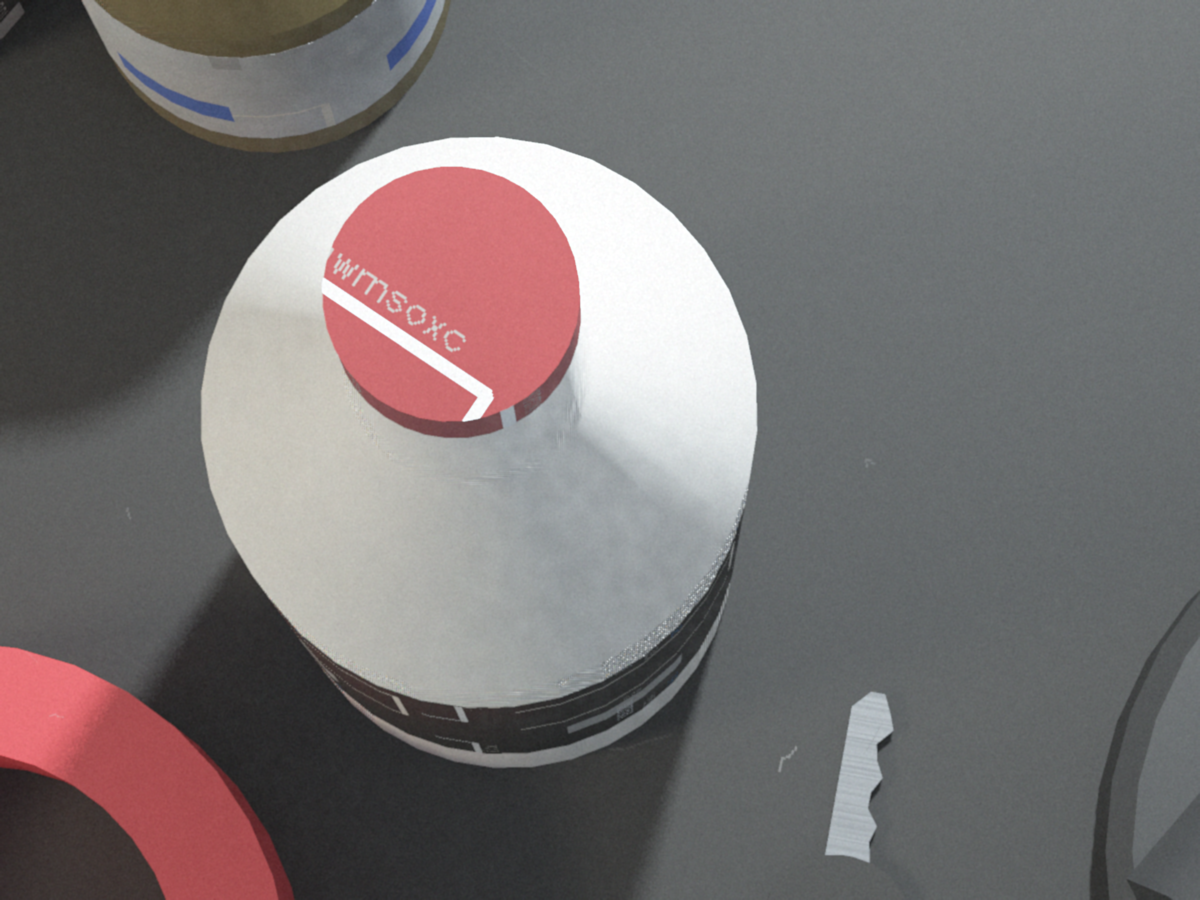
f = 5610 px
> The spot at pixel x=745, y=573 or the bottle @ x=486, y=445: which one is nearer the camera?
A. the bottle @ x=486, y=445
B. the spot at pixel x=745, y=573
A. the bottle @ x=486, y=445
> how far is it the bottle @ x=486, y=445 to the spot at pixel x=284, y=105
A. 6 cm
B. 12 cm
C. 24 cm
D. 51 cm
C. 24 cm
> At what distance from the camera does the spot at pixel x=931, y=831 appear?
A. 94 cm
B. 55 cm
A. 94 cm
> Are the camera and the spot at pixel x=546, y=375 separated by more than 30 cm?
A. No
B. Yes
B. Yes
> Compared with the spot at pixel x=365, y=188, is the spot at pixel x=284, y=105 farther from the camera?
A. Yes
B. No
A. Yes
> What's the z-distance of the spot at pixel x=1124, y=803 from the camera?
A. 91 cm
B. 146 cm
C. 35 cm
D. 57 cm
A. 91 cm
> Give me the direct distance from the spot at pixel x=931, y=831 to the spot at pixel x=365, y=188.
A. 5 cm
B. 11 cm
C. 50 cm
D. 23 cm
D. 23 cm
